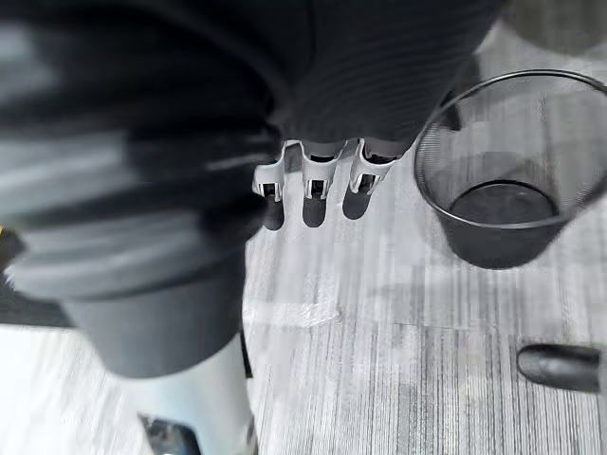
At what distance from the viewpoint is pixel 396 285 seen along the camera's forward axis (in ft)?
1.94

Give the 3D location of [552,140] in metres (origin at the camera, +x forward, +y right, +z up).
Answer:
(0.521, 0.475, 0.181)

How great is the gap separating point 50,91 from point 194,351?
4.9 centimetres

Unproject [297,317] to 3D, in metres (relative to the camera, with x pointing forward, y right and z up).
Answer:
(0.682, 0.004, -0.188)

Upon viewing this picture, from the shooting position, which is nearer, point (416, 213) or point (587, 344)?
point (587, 344)

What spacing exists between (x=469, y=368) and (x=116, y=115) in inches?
24.07

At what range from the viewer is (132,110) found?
0.134ft

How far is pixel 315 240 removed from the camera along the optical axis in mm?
718

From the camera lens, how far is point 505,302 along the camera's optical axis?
49.5 cm

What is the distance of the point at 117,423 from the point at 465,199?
118.4 cm

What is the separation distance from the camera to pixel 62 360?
1.24 m

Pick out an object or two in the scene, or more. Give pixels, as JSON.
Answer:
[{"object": "small black mesh bin", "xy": [493, 246]}]

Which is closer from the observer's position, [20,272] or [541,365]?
[20,272]

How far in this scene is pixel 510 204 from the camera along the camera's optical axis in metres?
0.53

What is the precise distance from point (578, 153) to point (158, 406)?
2.326 ft

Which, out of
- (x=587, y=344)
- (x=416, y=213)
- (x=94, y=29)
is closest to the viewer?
(x=94, y=29)

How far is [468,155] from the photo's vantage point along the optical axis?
23.23 inches

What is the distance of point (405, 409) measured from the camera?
52.4 cm
